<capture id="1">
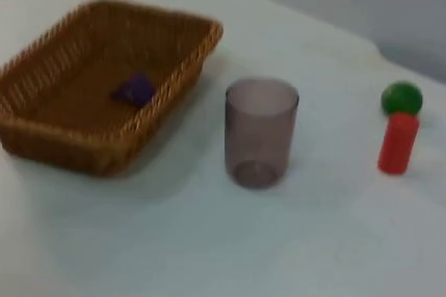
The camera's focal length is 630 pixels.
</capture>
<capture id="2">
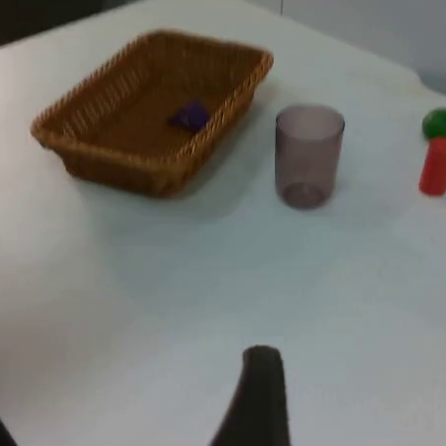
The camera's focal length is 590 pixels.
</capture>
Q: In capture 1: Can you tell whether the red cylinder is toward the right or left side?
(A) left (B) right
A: B
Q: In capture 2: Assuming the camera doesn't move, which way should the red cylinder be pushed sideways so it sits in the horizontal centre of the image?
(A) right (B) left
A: B
